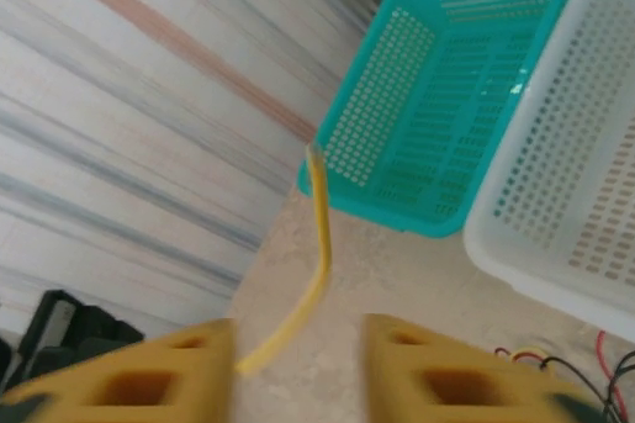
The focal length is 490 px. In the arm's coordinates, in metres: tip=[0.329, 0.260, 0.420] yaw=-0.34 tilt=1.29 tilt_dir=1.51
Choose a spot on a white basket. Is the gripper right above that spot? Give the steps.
White basket: pixel (582, 215)
Where the gripper would land: below the image
Gap right in the image ~ 0.001 m
Gap up in the image ~ 0.226 m
Image right, in the arm's axes = (cos(yaw), sin(yaw)) = (cos(-0.34), sin(-0.34)) = (0.943, -0.333)
Image up, in the arm's axes = (-sin(yaw), cos(yaw)) = (0.333, 0.943)
Move = gap right * image right + gap up * image up = 0.001 * (0.943, -0.333) + 0.226 * (0.333, 0.943) = (0.076, 0.213) m
New position = tip + move = (0.329, 0.260) + (0.076, 0.213) = (0.405, 0.473) m
Length of the move = sqrt(0.076**2 + 0.213**2) = 0.226 m
Lined up (within 0.02 m)? 0.226 >= 0.02, so no
